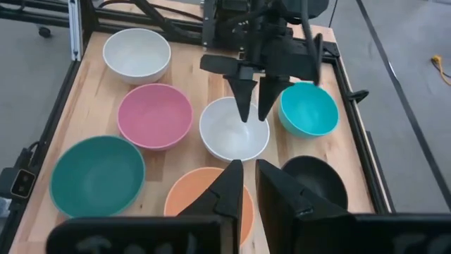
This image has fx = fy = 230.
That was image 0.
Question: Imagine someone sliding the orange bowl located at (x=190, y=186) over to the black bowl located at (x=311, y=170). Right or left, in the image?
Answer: right

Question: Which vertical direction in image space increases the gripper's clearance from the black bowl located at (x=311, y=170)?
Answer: up

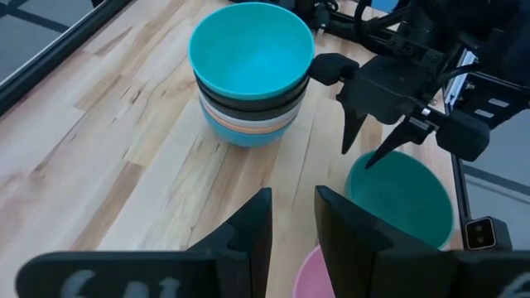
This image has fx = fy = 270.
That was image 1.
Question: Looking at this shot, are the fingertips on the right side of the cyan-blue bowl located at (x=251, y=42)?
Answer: yep

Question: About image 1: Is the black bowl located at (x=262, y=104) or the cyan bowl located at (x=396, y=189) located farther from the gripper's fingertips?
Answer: the cyan bowl

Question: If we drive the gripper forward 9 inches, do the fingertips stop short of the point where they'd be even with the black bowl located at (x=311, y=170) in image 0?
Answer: yep

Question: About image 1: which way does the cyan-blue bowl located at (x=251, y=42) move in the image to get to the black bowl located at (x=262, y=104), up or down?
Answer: down

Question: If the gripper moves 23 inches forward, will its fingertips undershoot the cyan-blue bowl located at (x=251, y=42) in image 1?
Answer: nope

